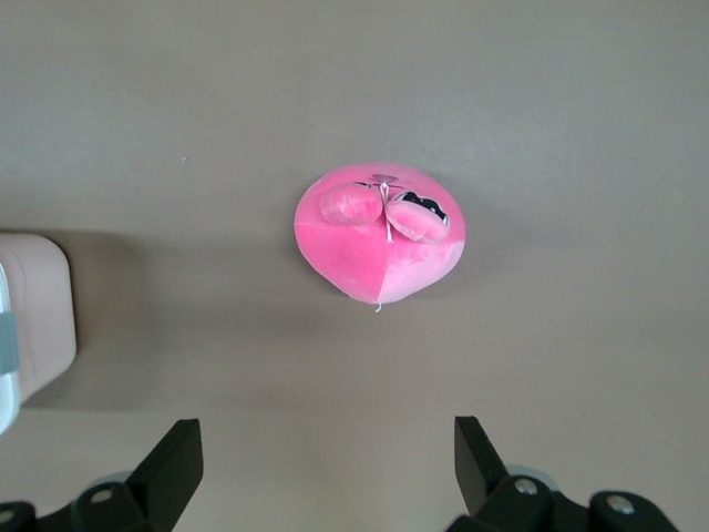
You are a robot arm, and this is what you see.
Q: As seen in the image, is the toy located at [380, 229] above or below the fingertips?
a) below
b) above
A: b
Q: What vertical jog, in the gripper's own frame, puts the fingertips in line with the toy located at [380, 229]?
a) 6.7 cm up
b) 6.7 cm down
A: a
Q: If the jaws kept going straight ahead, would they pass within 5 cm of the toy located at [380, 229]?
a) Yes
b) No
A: b
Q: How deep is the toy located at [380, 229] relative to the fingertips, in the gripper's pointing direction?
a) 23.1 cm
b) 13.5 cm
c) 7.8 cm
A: a
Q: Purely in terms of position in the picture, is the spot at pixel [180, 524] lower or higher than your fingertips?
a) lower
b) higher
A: a
